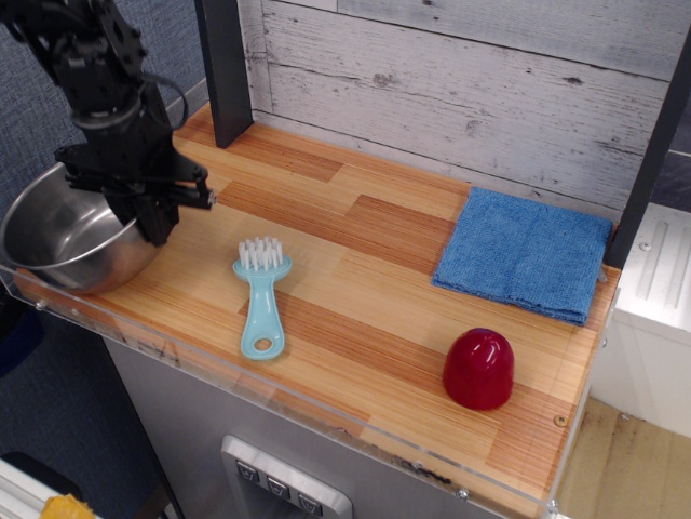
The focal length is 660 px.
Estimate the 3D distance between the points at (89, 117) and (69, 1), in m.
0.08
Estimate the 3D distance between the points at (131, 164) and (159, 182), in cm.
2.4
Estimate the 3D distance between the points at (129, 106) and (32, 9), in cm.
9.5
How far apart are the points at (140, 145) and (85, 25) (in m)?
0.09
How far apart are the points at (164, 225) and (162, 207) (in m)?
0.01
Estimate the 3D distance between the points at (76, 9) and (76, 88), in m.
0.06
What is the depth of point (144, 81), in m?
0.39
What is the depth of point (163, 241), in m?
0.44
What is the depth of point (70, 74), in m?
0.34
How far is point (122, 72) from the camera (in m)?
0.36
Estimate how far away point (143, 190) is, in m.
0.41
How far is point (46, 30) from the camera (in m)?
0.31
